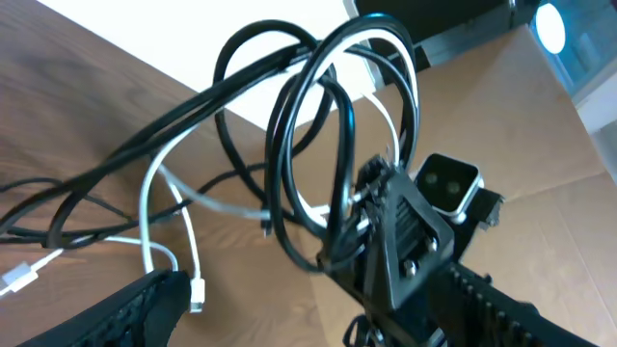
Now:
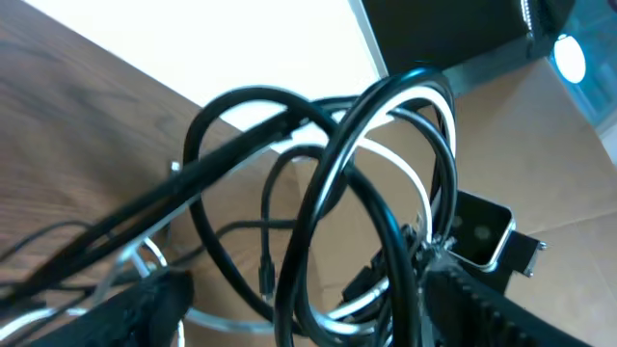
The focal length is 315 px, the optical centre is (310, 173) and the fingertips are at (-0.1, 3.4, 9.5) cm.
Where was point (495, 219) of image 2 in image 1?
[463, 175]
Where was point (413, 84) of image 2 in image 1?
[373, 24]
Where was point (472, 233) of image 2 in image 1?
[445, 188]
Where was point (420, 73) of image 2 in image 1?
[381, 16]
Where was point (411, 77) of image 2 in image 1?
[372, 17]
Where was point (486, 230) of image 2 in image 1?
[456, 185]
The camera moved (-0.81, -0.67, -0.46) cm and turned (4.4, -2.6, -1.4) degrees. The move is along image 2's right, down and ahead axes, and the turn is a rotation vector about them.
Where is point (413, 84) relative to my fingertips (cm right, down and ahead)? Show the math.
Same point in image 1: (373, 24)
Lens distortion: small
Without the rotation = (373, 24) rotated by (-4.4, 2.6, 1.4) degrees = (389, 53)
Disparity in y = 53 - 84 = -31 px
Pixels from centre = 53 - 173 = -120 px
Depth = (focal length * move down - pixels from centre * move ahead) / disparity = (315 * (-0.67) - (-120) * (-0.46)) / (-31) = (-211.05 - 55.2) / (-31) = -266.25 / (-31) = 8.6 cm
Right of the camera = (x - centre x) * depth / focal length = (413 - 310) * 8.6 / 315 = 2.8 cm
Down from the camera = (y - centre y) * depth / focal length = (84 - 173) * 8.6 / 315 = -2.4 cm
From the fingertips = (right, down, depth) - fingertips = (2.8, -2.4, 8.6) - (-0.1, 3.4, 9.5) = (2.9, -5.8, -0.9) cm
Would closing now pinch that exact spot? no
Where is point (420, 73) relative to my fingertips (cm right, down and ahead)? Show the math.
Same point in image 1: (381, 16)
Lens distortion: small
Without the rotation = (381, 16) rotated by (-4.4, 2.6, 1.4) degrees = (397, 45)
Disparity in y = 45 - 73 = -28 px
Pixels from centre = 45 - 173 = -128 px
Depth = (focal length * move down - pixels from centre * move ahead) / disparity = (315 * (-0.67) - (-128) * (-0.46)) / (-28) = (-211.05 - 58.88) / (-28) = -269.93 / (-28) = 9.6 cm
Right of the camera = (x - centre x) * depth / focal length = (420 - 310) * 9.6 / 315 = 3.4 cm
Down from the camera = (y - centre y) * depth / focal length = (73 - 173) * 9.6 / 315 = -3.0 cm
From the fingertips = (right, down, depth) - fingertips = (3.4, -3.0, 9.6) - (-0.1, 3.4, 9.5) = (3.5, -6.4, 0.1) cm
Would closing now pinch that exact spot? no
